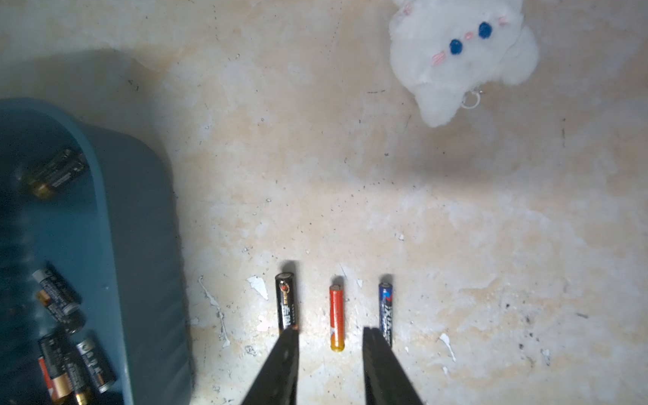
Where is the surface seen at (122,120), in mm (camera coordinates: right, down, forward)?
(-160, -61, 197)

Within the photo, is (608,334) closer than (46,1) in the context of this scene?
Yes

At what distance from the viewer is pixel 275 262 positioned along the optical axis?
0.193 metres

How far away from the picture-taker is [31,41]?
19.9cm

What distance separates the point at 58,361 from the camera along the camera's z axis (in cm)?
20.5

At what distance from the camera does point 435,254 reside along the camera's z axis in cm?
18.1

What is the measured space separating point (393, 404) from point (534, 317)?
6.81 inches

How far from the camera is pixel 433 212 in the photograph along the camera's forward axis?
17.9 cm

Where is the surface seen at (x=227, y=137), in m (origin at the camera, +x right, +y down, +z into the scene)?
(-0.073, -0.046, 0.189)

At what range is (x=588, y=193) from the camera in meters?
0.169

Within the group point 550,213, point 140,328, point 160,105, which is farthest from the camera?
point 160,105

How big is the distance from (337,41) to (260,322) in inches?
7.96

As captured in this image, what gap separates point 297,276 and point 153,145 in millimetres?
149

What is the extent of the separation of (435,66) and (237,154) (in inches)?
5.51

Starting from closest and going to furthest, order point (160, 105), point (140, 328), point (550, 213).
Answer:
1. point (140, 328)
2. point (550, 213)
3. point (160, 105)

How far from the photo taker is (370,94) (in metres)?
0.177

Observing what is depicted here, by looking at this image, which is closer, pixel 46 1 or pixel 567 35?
pixel 567 35

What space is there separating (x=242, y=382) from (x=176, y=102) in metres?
0.213

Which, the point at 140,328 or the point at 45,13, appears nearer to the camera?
the point at 140,328

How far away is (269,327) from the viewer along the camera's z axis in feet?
0.647

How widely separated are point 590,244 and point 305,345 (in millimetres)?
206

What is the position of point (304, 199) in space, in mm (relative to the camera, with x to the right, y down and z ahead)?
(-14, -2, 187)

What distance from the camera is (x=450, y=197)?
177 mm
